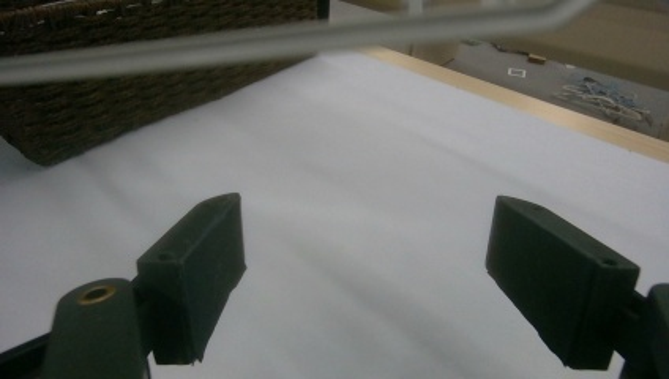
Prompt: Of point (374,67) and point (619,114), which lies nearer to the camera?
(1) point (374,67) (2) point (619,114)
Response: (1) point (374,67)

Prompt: In terms of depth, which comes first from the camera: point (297,220) or point (235,258)?
(1) point (235,258) (2) point (297,220)
Response: (1) point (235,258)

Prompt: Tell me the distance between the camera and point (590,84).
(1) 187.0 cm (2) 90.3 cm
Response: (1) 187.0 cm

Prompt: Give me the depth of point (614,147).
(1) 36.1 cm (2) 15.0 cm (3) 23.2 cm (4) 56.1 cm
Response: (1) 36.1 cm

Prompt: How far is point (418,198) from me, looking through this camera?
(1) 29.5 cm (2) 18.0 cm
Response: (1) 29.5 cm

Prompt: What distance separates point (619,114) from point (374,67)?
(1) 961.5 cm (2) 176.9 cm (3) 311.0 cm (4) 546.9 cm
Response: (2) 176.9 cm

